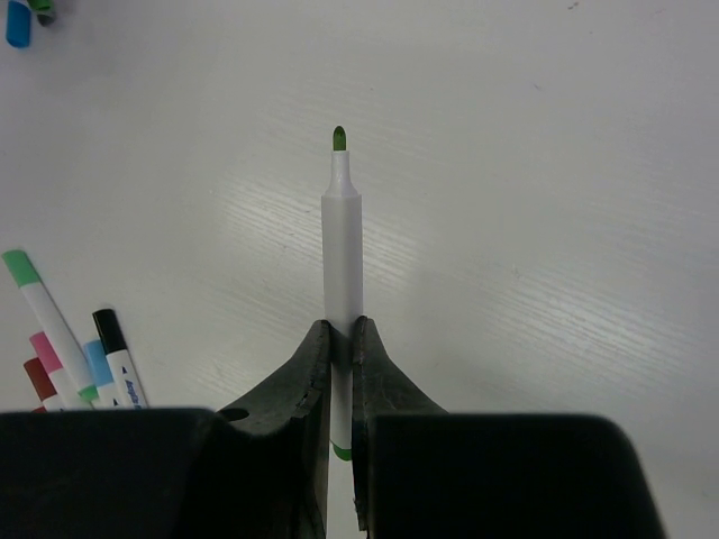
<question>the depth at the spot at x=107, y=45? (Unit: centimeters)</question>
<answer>31.5 centimeters.</answer>
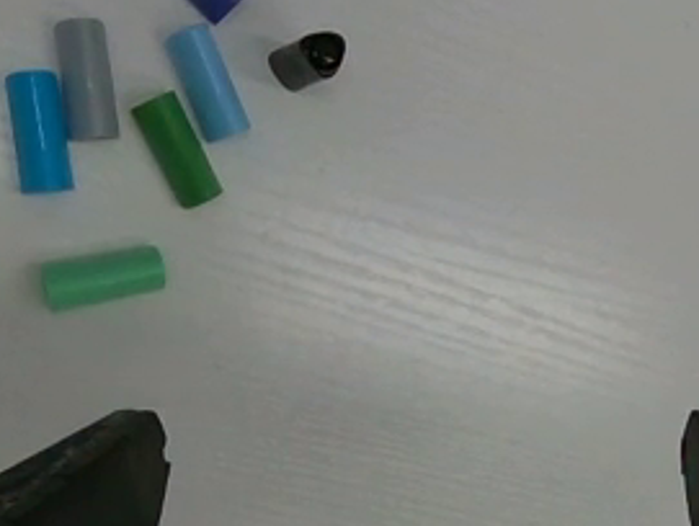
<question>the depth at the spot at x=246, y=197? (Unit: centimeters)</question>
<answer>28.8 centimeters.</answer>
